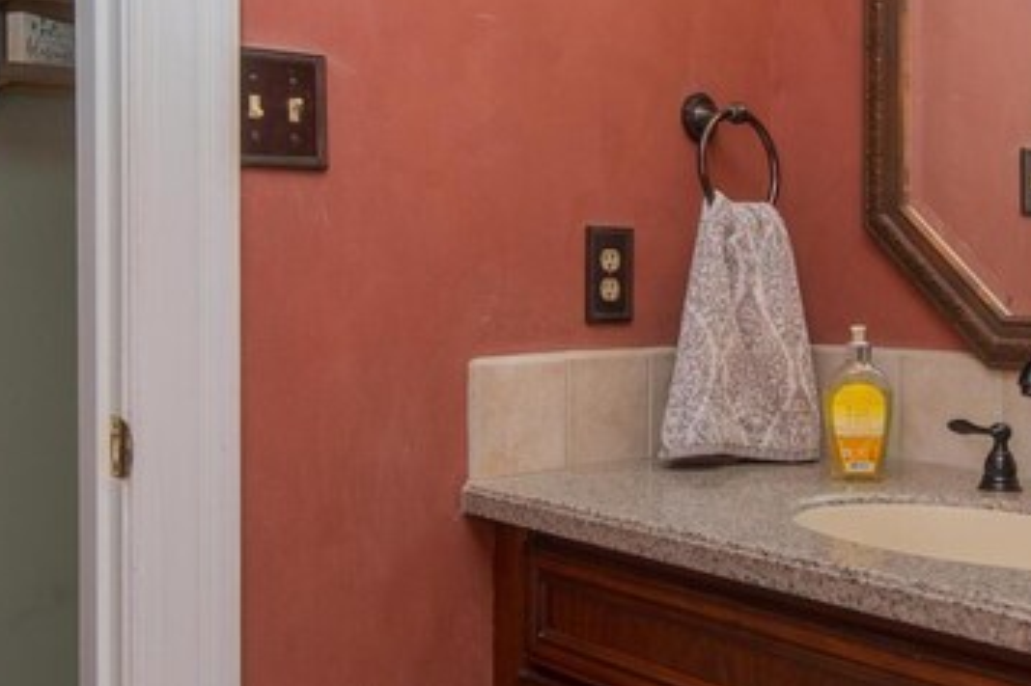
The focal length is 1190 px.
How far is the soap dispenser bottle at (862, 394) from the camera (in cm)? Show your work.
Edge pixels: (858, 324), (858, 483)
Real size ≈ 20.8 cm
Apparent size = 483 − 324 = 159 px
Depth = focal length × real size / apparent size = 1190 × 20.8 / 159 = 155.7 cm
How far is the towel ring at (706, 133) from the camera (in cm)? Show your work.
Edge pixels: (705, 92), (706, 200)
Real size ≈ 15.8 cm
Apparent size = √((706 − 705)² + (200 − 92)²) = 108 px
Depth = focal length × real size / apparent size = 1190 × 15.8 / 108 = 174.1 cm
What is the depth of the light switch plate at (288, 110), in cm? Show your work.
Edge pixels: (283, 49), (283, 172)
Real size ≈ 13.5 cm
Apparent size = 172 − 49 = 123 px
Depth = focal length × real size / apparent size = 1190 × 13.5 / 123 = 130.6 cm
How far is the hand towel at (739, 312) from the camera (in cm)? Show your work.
Edge pixels: (741, 200), (738, 462)
Real size ≈ 35.9 cm
Apparent size = √((741 − 738)² + (462 − 200)²) = 262 px
Depth = focal length × real size / apparent size = 1190 × 35.9 / 262 = 163.1 cm
